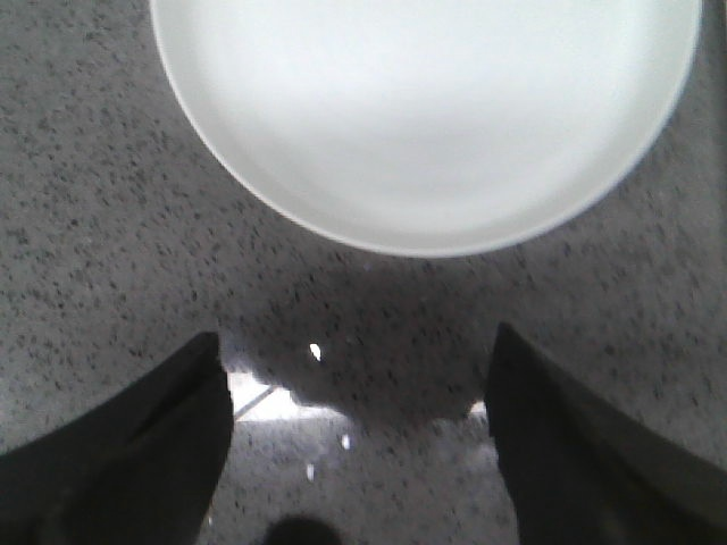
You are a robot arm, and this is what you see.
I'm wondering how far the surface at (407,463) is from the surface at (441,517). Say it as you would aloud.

Two centimetres

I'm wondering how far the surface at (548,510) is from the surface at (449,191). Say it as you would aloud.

Thirteen centimetres

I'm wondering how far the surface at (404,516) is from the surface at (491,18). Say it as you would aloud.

Eighteen centimetres

